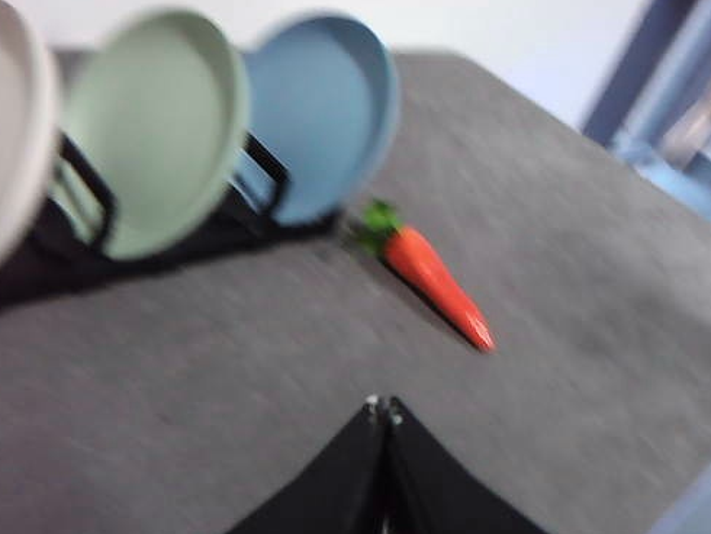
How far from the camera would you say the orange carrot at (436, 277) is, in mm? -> Roughly 588 millimeters.
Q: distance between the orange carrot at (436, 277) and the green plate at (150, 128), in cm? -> They're about 26.9 centimeters apart.
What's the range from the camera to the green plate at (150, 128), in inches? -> I'd estimate 21.1 inches.
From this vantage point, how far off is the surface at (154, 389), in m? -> It's about 0.446 meters away.
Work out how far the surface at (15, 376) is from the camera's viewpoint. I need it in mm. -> 427 millimeters from the camera.
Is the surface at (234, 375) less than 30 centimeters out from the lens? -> No.
